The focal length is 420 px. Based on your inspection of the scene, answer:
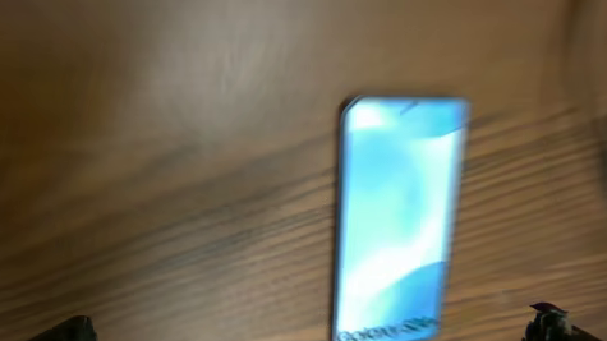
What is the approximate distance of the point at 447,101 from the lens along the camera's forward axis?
0.23 metres

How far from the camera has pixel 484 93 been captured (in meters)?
0.25

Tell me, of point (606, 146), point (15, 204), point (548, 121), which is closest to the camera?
point (15, 204)

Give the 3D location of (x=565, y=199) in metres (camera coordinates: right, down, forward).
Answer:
(0.187, 0.021, 0.296)

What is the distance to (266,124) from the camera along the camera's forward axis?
0.21m

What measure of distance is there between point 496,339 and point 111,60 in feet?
1.03

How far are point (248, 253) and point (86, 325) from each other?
138 mm

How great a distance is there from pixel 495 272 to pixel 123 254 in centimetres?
24.2

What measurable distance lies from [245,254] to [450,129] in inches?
5.31

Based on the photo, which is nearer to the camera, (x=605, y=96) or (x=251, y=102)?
(x=251, y=102)

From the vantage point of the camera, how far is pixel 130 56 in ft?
0.61

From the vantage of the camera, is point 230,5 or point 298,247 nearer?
point 230,5

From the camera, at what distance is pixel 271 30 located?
203 mm

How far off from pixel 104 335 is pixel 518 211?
0.27 meters

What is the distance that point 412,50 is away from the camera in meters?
0.23

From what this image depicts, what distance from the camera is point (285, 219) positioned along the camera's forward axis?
8.91 inches

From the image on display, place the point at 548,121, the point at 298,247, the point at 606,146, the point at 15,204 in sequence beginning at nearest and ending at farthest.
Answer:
the point at 15,204 → the point at 298,247 → the point at 548,121 → the point at 606,146

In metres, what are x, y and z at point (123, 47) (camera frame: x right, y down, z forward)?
(-0.079, -0.054, 0.183)

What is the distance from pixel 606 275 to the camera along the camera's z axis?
332mm

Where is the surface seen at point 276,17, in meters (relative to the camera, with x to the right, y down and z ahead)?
(-0.013, -0.073, 0.202)

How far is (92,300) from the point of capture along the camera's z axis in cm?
20.1

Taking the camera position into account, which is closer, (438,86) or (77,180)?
(77,180)

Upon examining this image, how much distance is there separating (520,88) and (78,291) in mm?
275
